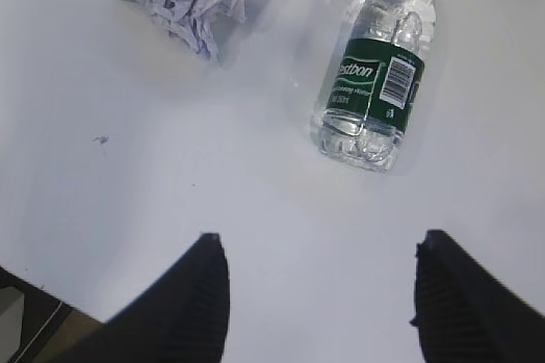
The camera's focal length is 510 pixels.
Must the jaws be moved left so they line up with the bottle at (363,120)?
Nope
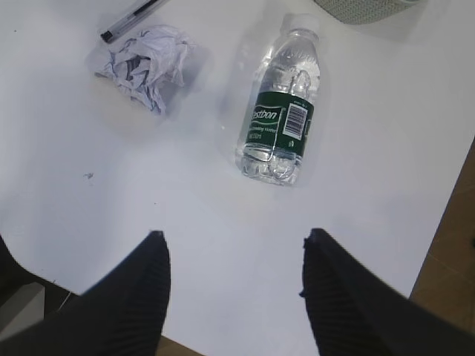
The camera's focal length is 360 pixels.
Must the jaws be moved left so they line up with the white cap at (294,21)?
Nope
